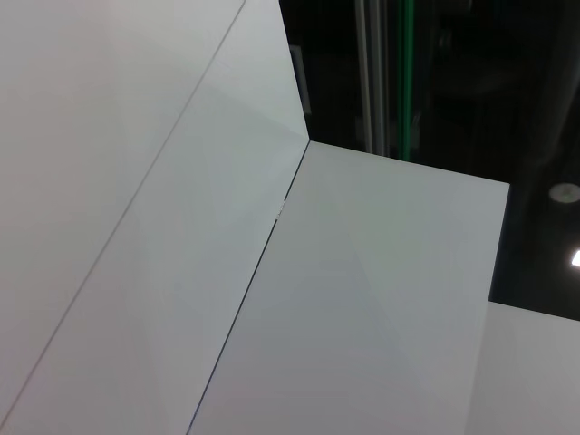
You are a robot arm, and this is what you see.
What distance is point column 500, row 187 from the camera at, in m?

~1.037 meters

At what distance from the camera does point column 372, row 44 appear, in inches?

~100.0 inches

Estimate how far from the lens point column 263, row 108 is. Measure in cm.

~88.3 centimeters

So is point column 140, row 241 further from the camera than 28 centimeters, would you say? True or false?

true

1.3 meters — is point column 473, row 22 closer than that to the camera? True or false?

false

